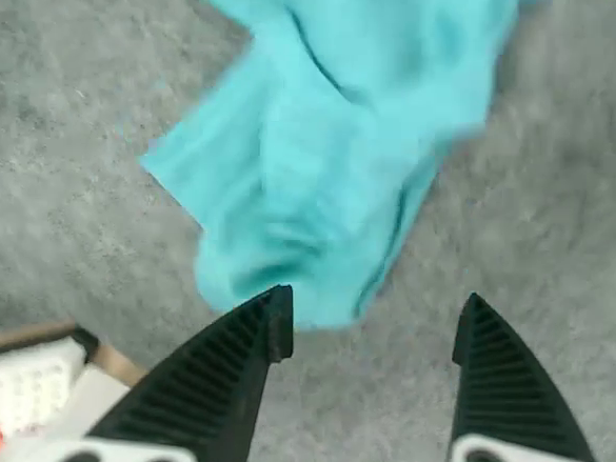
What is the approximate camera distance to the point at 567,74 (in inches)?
8.12

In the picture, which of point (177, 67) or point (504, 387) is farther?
point (177, 67)

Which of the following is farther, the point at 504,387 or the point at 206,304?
the point at 206,304

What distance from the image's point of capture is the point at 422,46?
7.92 inches

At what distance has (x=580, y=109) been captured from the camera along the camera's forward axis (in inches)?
8.35

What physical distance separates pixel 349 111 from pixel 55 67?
0.126 metres

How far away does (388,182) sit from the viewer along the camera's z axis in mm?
225

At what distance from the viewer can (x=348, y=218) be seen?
23.2 cm

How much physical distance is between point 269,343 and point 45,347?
0.188 m

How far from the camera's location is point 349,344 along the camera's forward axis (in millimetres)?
261

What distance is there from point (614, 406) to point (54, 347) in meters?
0.319

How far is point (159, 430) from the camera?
0.081 meters

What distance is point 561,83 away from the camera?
0.208 m

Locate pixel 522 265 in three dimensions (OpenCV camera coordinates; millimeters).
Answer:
(111, 18, 242)

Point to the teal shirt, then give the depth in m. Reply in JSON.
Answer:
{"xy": [339, 149], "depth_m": 0.219}

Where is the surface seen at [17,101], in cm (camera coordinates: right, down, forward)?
(-12.5, -5.6, 21.0)

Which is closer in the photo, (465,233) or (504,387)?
(504,387)

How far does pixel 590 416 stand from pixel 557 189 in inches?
5.99
